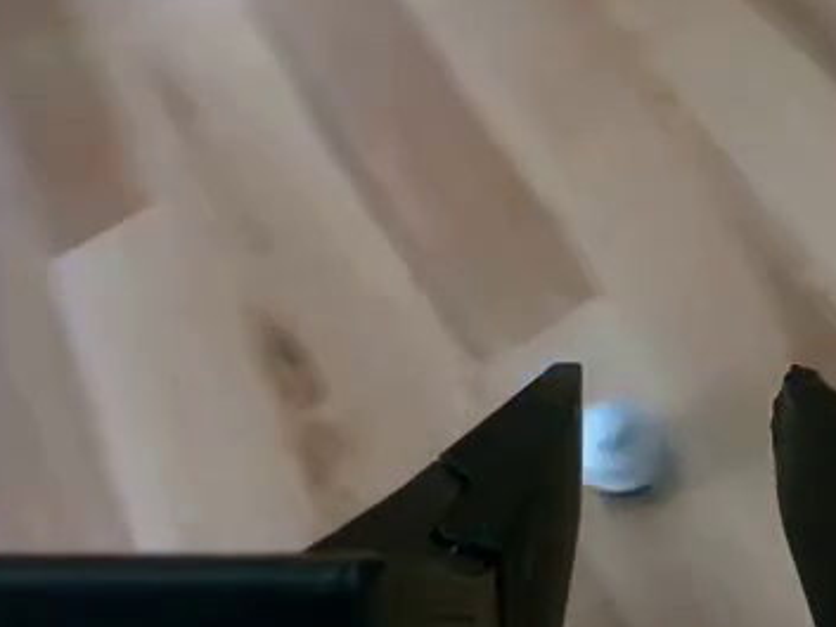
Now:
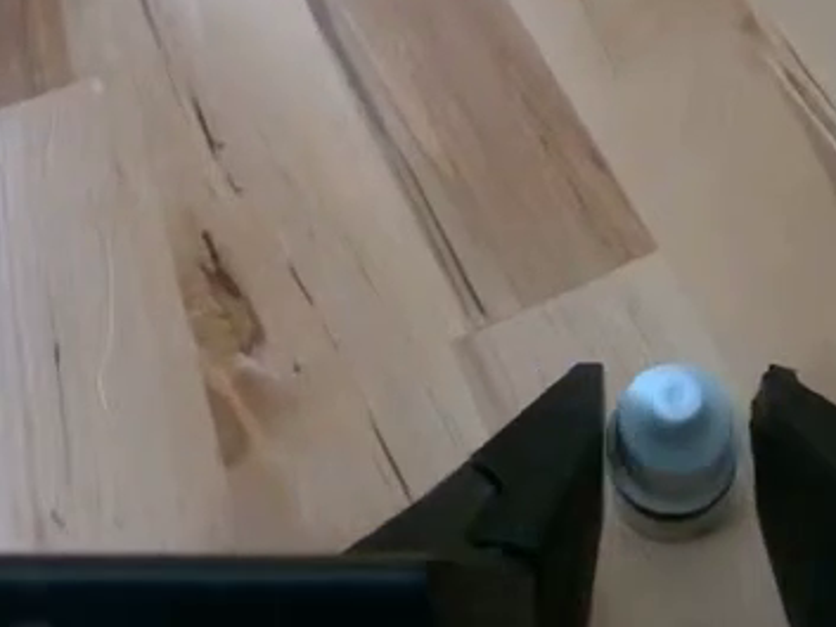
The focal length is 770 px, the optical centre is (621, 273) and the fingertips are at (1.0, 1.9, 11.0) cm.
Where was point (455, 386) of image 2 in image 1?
[467, 415]
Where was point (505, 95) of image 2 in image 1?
[477, 177]
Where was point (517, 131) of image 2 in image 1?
[489, 208]
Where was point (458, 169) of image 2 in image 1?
[448, 245]
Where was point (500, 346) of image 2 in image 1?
[495, 381]
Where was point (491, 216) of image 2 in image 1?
[477, 281]
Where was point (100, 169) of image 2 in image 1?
[182, 275]
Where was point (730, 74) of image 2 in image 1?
[651, 139]
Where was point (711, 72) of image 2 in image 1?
[636, 138]
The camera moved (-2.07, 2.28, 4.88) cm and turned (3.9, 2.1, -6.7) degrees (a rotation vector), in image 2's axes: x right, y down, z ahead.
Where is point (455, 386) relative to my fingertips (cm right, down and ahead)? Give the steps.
Match in image 1: (467, 415)
Lens distortion: small
Without the rotation = (467, 415) rotated by (-3.9, -2.1, 6.7) degrees = (416, 450)
Shift in y = 450 - 386 = 64 px
Pixels from centre = 450 - 273 = 177 px
Depth = (focal length · move down - pixels from centre · move ahead) / shift = (770 · 2.28 - 177 · 4.88) / 64 = (1755.6 - 863.76) / 64 = 891.84 / 64 = 13.9 cm
Right of the camera = (x - centre x) · depth / focal length = (455 - 621) · 13.9 / 770 = -3.0 cm
Down from the camera = (y - centre y) · depth / focal length = (386 - 273) · 13.9 / 770 = 2.0 cm
Offset = (right, down, depth) - fingertips = (-3.0, 2.0, 13.9) - (1.0, 1.9, 11.0) = (-4.0, 0.1, 2.9) cm
Is that point where the fingertips would close? no
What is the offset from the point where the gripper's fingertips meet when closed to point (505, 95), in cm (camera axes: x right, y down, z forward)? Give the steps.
Match in image 1: (477, 177)
Lens distortion: small
Without the rotation = (477, 177) rotated by (-3.9, -2.1, 6.7) degrees = (458, 211)
Shift in y = 211 - 95 = 116 px
Pixels from centre = 211 - 273 = -62 px
Depth = (focal length · move down - pixels from centre · move ahead) / shift = (770 · 2.28 - (-62) · 4.88) / 116 = (1755.6 - (-302.56)) / 116 = 2058.16 / 116 = 17.7 cm
Right of the camera = (x - centre x) · depth / focal length = (505 - 621) · 17.7 / 770 = -2.7 cm
Down from the camera = (y - centre y) · depth / focal length = (95 - 273) · 17.7 / 770 = -4.1 cm
Offset = (right, down, depth) - fingertips = (-2.7, -4.1, 17.7) - (1.0, 1.9, 11.0) = (-3.7, -6.0, 6.7) cm
Is that point where the fingertips would close? no
